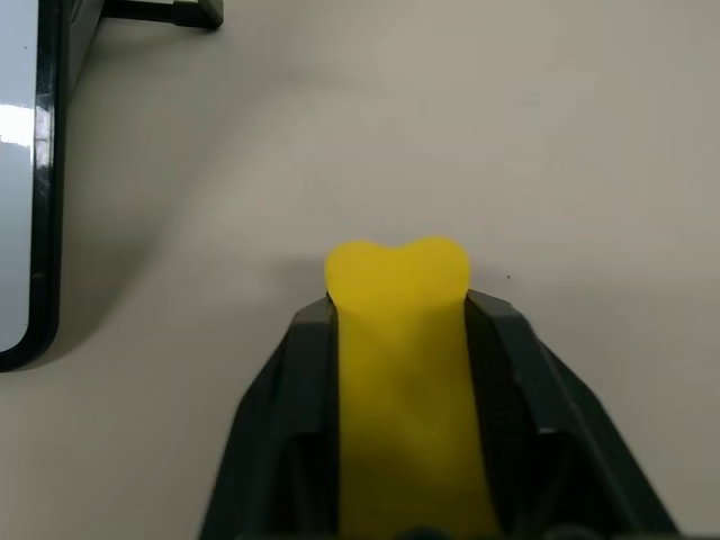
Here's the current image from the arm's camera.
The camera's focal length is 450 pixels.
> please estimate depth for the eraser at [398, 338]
0.090 m
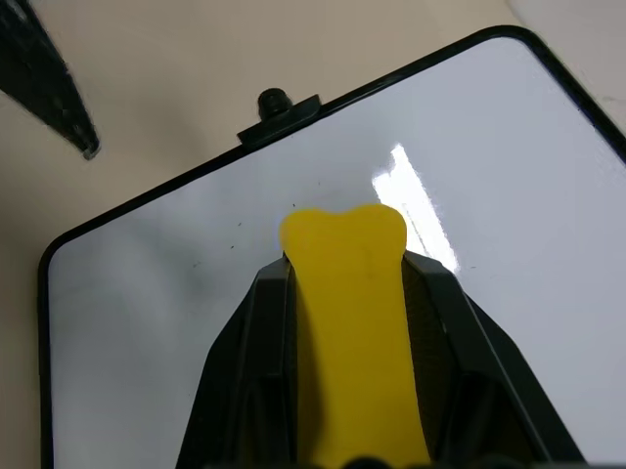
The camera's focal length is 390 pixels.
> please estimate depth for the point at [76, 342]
0.129 m
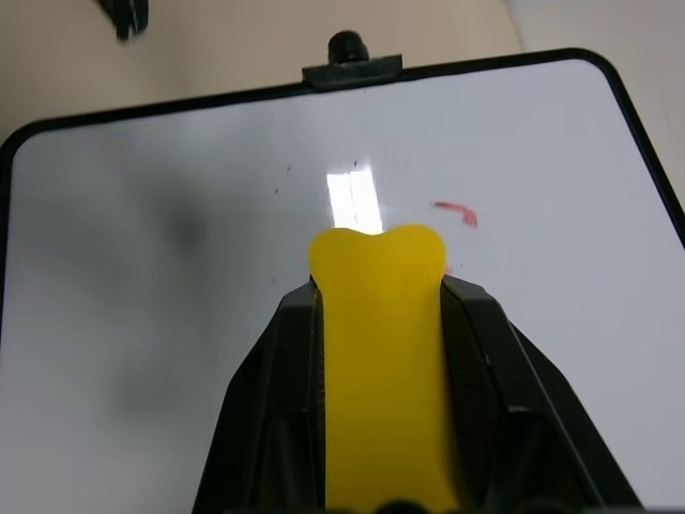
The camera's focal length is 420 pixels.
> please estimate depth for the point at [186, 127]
0.120 m
